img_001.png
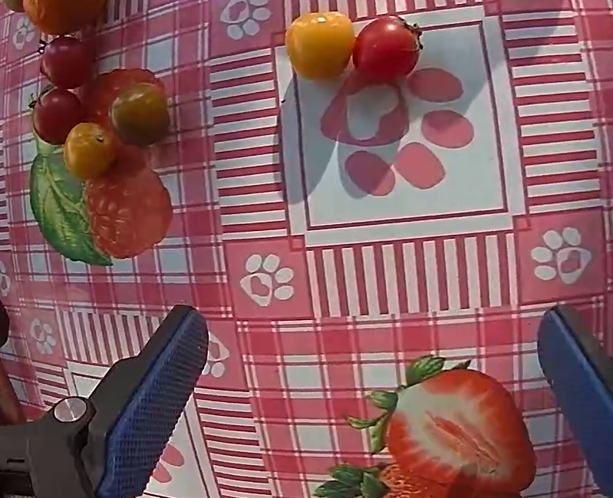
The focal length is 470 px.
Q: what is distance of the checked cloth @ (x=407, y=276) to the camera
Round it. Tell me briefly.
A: Approximately 6 inches.
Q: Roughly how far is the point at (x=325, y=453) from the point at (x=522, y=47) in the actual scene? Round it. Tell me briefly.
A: It's about 6 inches.
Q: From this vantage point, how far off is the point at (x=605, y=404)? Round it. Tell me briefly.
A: Approximately 3 inches.
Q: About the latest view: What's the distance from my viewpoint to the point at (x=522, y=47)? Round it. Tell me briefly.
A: 5 inches.
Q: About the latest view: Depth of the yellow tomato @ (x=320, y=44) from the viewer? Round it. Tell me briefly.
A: 5 inches.
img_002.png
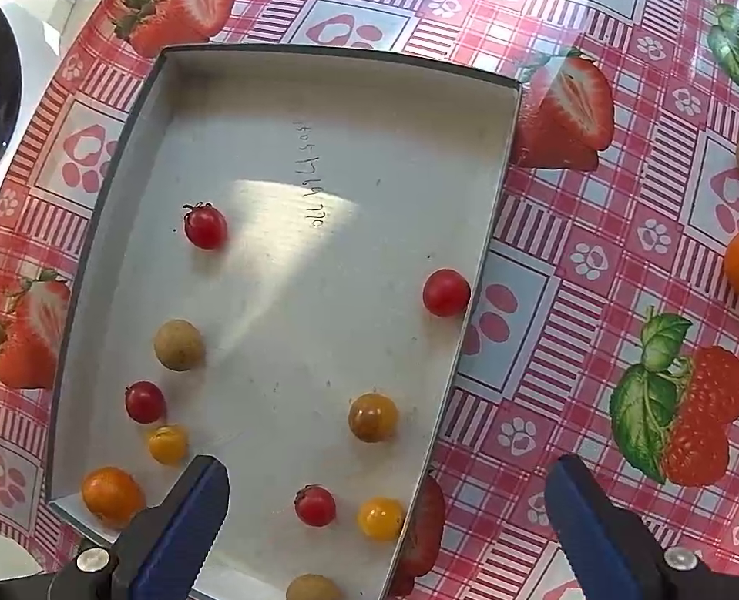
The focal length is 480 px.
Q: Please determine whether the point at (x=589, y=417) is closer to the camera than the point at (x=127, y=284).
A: Yes
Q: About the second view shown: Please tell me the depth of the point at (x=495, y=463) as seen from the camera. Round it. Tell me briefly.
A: Around 9 inches.
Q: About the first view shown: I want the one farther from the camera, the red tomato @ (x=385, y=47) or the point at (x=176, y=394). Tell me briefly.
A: The more distant is the red tomato @ (x=385, y=47).
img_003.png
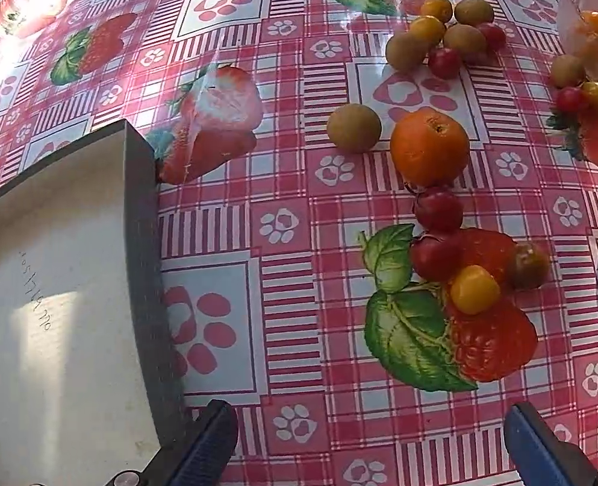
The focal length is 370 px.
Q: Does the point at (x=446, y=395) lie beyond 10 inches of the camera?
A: No
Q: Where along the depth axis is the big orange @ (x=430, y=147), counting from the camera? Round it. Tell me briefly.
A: Roughly 6 inches.
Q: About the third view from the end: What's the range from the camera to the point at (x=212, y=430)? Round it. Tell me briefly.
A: The depth is 7 inches.
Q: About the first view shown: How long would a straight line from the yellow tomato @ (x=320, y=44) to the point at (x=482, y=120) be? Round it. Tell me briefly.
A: The distance is about 2 inches.
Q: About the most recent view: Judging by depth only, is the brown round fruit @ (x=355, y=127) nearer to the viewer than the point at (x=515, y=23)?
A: Yes
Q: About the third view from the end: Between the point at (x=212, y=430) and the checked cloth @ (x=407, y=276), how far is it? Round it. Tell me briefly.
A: Straight line: 4 inches.
